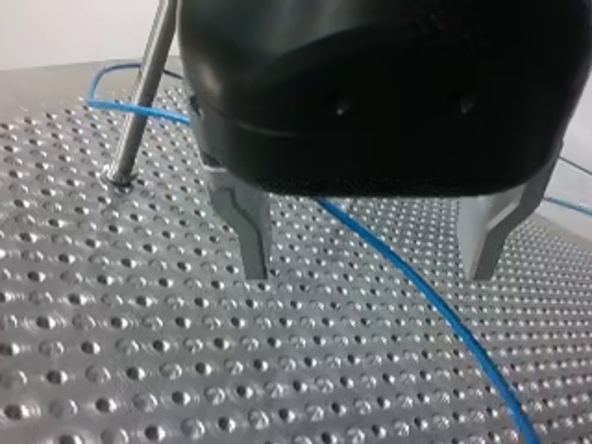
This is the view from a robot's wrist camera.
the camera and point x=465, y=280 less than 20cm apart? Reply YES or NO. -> NO
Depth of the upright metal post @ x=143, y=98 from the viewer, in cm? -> Somewhere near 32cm.
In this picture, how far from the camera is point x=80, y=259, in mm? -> About 266mm from the camera.
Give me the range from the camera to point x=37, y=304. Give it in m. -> Estimated at 0.23m.
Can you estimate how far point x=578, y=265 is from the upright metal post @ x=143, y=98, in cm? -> It comes to 51cm.
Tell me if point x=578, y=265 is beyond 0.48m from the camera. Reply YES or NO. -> YES
